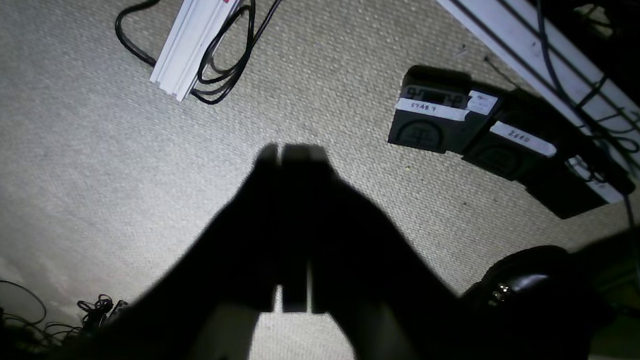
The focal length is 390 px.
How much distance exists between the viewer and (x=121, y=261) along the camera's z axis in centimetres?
108.5

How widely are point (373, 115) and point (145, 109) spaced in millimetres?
425

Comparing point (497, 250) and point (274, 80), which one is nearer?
point (274, 80)

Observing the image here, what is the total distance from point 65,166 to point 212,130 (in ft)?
1.381

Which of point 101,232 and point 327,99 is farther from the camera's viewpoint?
point 101,232

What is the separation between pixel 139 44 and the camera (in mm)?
637

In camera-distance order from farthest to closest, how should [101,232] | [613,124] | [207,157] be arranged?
[101,232]
[207,157]
[613,124]

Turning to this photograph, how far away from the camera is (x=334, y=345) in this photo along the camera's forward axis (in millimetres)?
1132

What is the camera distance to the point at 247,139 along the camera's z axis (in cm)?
72.0

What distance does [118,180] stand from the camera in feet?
2.835

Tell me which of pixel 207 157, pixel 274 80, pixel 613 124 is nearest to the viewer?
pixel 613 124

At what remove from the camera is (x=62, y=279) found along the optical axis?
1227 millimetres

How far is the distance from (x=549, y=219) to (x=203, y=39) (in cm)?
65.9

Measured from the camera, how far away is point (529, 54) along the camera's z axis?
47.9 cm

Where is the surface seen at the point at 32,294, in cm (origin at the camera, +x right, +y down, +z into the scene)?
(-106.1, 42.3, 135.5)

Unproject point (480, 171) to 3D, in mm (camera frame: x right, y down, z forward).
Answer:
(271, -14, 673)

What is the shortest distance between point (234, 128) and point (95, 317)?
1106 mm

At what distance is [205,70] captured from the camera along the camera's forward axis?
0.637 m

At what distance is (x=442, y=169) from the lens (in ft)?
2.245

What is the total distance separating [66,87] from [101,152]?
0.151 metres

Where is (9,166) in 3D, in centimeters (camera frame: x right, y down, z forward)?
(-76.8, -3.2, 91.8)

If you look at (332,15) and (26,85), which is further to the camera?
(26,85)

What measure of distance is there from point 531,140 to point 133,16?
0.637 m
